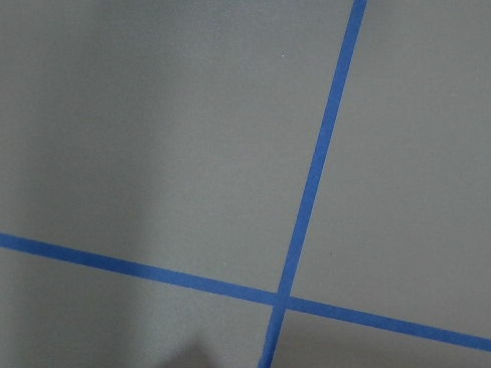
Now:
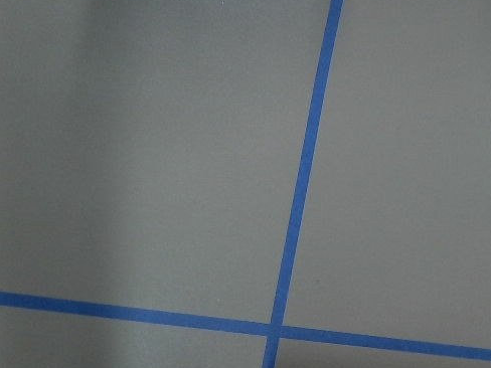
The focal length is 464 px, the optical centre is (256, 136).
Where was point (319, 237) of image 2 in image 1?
[335, 209]
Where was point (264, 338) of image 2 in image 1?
[270, 307]
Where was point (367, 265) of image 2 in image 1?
[384, 243]
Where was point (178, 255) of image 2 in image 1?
[187, 215]
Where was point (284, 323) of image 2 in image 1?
[291, 294]
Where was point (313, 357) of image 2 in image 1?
[319, 332]
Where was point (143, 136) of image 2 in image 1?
[159, 89]
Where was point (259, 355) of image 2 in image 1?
[263, 324]
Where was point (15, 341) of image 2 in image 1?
[19, 286]
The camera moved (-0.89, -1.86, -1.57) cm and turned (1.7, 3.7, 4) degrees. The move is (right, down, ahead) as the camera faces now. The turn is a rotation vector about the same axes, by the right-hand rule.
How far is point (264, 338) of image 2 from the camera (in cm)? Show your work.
Match in image 1: (270, 307)
Lens distortion: small
Without the rotation = (270, 307) rotated by (-1.7, -3.7, -4) degrees = (253, 322)
Parallax in y = 322 - 338 = -16 px
Pixels from centre = 322 - 136 = 186 px
Depth = (focal length × move down - pixels from centre × move ahead) / parallax = (464 × (-1.86) - 186 × (-1.57)) / (-16) = (-863.04 - (-292.02)) / (-16) = -571.02 / (-16) = 35.7 cm
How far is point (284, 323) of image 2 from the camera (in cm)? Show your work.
Match in image 1: (291, 294)
Lens distortion: small
Without the rotation = (291, 294) rotated by (-1.7, -3.7, -4) degrees = (273, 307)
Parallax in y = 307 - 323 = -16 px
Pixels from centre = 307 - 136 = 171 px
Depth = (focal length × move down - pixels from centre × move ahead) / parallax = (464 × (-1.86) - 171 × (-1.57)) / (-16) = (-863.04 - (-268.47)) / (-16) = -594.57 / (-16) = 37.2 cm
